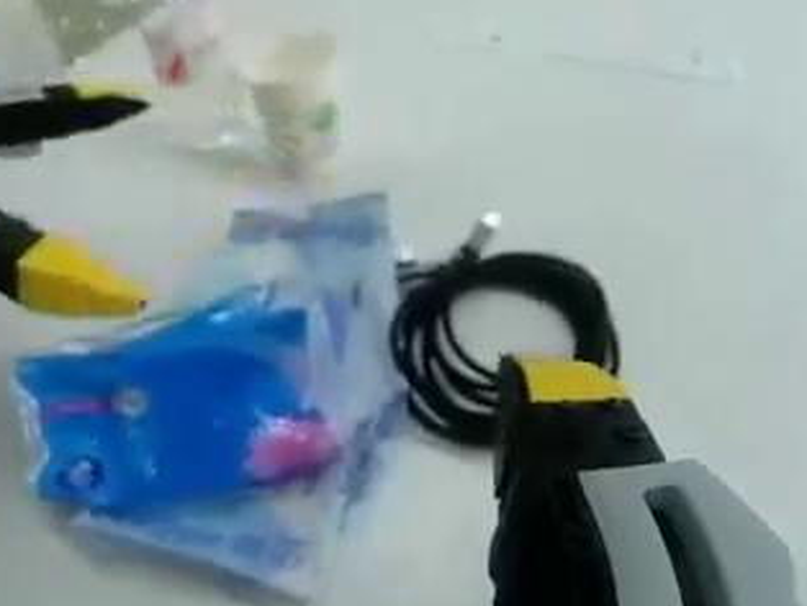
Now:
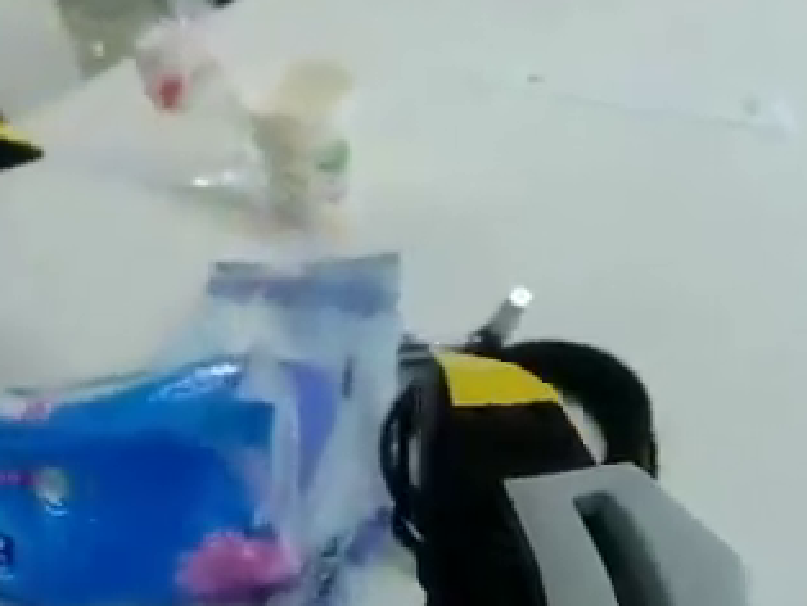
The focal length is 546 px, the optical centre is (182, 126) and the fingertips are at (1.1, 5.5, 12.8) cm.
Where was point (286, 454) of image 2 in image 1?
[321, 350]
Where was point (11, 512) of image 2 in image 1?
[96, 434]
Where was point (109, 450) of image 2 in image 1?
[174, 368]
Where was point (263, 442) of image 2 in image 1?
[300, 343]
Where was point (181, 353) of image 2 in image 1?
[212, 287]
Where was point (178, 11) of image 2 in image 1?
out of view
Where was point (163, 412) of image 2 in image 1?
[213, 332]
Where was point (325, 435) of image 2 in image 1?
[346, 337]
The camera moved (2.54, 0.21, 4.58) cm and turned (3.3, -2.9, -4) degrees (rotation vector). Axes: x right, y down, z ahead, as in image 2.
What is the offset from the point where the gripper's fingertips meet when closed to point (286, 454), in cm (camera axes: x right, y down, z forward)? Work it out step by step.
In image 1: (321, 350)
Lens distortion: too large to triangulate
Depth by eye ≈ 14.4 cm
Right of the camera ≈ 3.2 cm
Down from the camera ≈ 10.1 cm
Offset = (right, down, depth) - fingertips = (3.2, 10.1, 14.4) - (1.1, 5.5, 12.8) = (2.1, 4.6, 1.6) cm
If I closed now, would that point be between the fingertips? no
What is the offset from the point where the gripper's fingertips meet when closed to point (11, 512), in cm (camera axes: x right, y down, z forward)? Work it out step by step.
In image 1: (96, 434)
Lens distortion: too large to triangulate
Depth by eye ≈ 15.7 cm
Right of the camera ≈ -6.3 cm
Down from the camera ≈ 14.3 cm
Offset = (right, down, depth) - fingertips = (-6.3, 14.3, 15.7) - (1.1, 5.5, 12.8) = (-7.4, 8.8, 2.9) cm
If I closed now, would that point be between the fingertips? no
